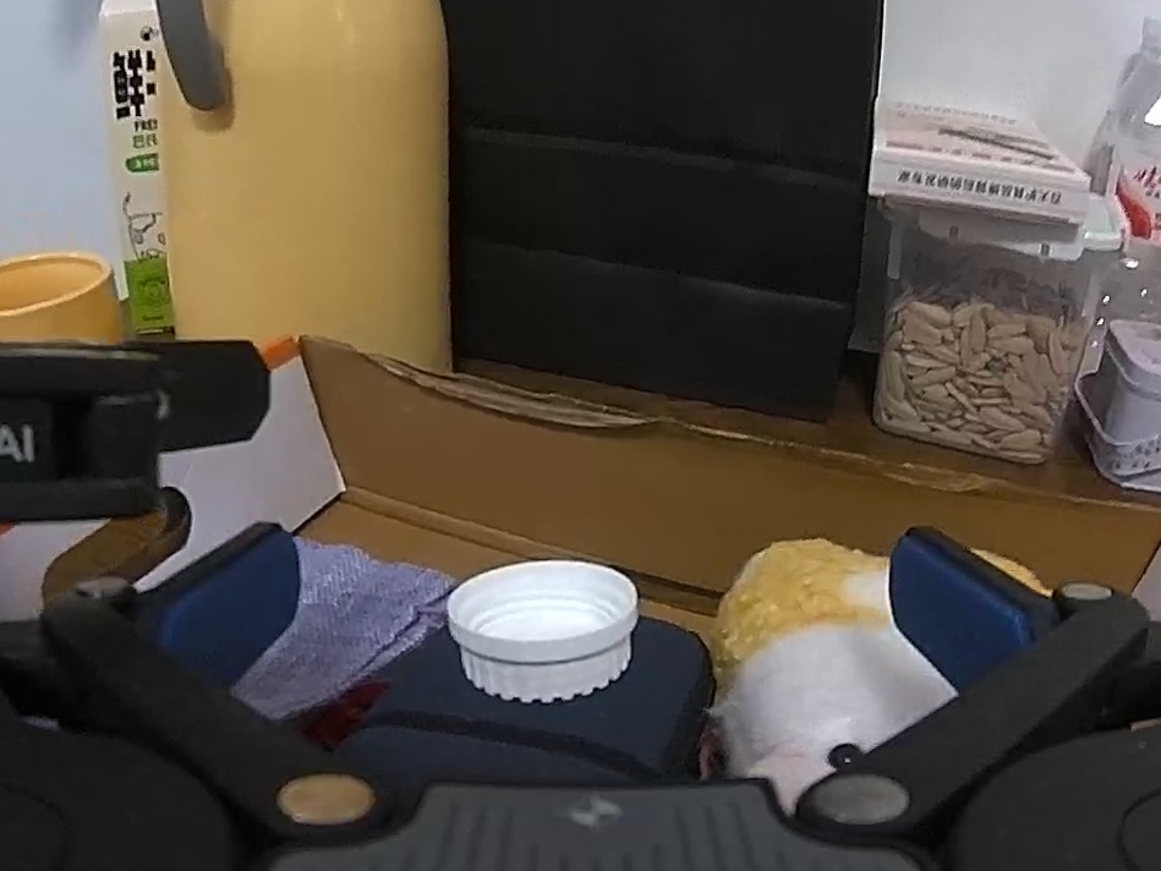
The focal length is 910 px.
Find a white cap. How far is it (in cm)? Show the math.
Position in the image: (537, 630)
Edges: (455, 639), (636, 621)
Apparent span = sqrt((636 - 455)^2 + (639 - 621)^2) = 182 px
Actual span: about 3.9 cm
Distance = focal length * actual span / apparent span = 910 * 3.9 / 182 = 19.5 cm
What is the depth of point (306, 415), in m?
0.344
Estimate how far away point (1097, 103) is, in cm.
46.5
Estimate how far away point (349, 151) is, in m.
0.363
